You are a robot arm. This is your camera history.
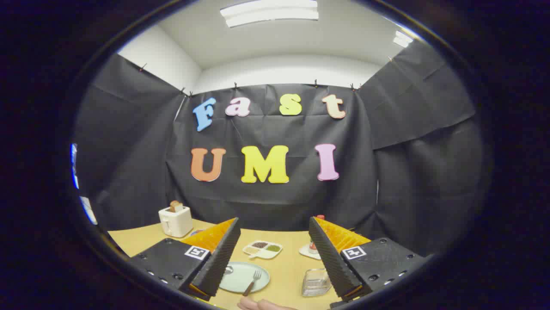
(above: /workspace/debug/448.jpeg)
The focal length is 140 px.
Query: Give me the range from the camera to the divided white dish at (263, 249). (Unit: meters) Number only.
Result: 0.513
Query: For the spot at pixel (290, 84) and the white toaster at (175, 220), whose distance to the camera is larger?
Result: spot at pixel (290, 84)
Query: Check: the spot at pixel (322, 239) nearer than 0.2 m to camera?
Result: Yes.
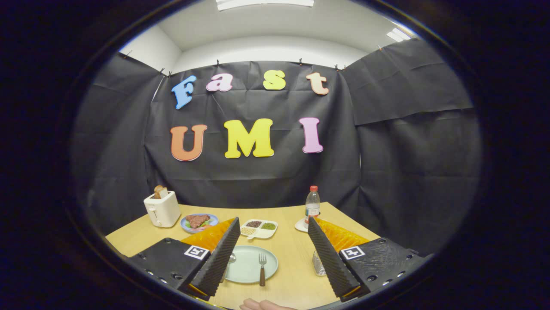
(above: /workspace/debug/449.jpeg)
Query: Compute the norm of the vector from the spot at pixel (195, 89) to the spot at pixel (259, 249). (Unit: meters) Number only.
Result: 1.299
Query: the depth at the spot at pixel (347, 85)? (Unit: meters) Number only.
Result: 1.030
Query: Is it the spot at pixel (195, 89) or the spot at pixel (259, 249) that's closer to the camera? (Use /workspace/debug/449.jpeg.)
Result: spot at pixel (259, 249)
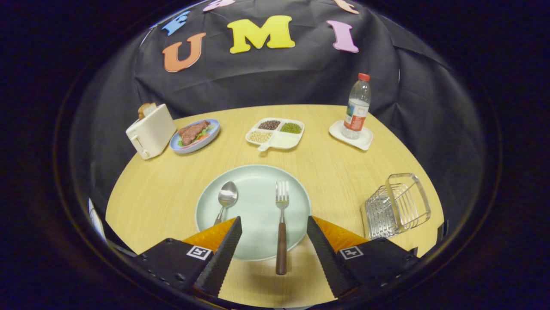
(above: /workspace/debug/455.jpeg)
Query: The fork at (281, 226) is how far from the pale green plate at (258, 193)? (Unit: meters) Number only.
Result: 0.088
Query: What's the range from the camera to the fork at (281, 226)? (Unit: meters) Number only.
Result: 0.194
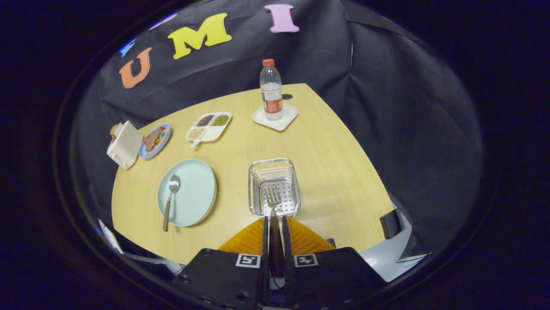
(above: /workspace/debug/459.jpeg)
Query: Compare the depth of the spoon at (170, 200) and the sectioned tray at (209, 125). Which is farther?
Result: sectioned tray
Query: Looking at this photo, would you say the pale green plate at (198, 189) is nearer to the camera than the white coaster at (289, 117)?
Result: Yes.
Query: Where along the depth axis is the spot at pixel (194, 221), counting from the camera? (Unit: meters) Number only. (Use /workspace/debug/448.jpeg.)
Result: 0.736
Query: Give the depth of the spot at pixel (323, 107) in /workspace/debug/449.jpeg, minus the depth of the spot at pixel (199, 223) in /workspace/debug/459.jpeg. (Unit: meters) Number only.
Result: 0.777
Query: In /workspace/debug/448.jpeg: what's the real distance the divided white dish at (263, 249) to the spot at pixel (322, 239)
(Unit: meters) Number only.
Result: 0.595
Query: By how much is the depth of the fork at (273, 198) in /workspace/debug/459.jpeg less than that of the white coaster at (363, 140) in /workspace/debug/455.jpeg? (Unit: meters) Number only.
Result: 0.092
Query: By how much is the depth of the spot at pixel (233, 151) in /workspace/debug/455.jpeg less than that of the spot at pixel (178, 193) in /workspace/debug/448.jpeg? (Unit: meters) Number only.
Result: 0.528
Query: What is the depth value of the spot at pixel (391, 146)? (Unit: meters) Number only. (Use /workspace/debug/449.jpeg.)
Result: 0.716
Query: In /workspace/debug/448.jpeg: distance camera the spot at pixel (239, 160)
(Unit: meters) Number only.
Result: 1.002
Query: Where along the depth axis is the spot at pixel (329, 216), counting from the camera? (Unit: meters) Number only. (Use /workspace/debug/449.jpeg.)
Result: 0.625
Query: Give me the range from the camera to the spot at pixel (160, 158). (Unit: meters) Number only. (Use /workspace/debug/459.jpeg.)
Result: 0.387
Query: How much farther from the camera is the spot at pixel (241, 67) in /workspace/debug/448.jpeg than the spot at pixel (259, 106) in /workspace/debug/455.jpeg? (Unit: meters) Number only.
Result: 0.736
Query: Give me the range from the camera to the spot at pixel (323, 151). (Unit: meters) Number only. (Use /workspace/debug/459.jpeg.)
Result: 0.359
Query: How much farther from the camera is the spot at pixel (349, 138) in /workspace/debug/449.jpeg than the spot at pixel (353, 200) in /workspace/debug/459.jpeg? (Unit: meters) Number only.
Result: 0.746
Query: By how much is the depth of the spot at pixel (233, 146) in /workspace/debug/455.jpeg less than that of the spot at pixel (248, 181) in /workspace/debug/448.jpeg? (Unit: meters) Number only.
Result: 0.586
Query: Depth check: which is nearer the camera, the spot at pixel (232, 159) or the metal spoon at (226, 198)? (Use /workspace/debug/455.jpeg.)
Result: metal spoon at (226, 198)
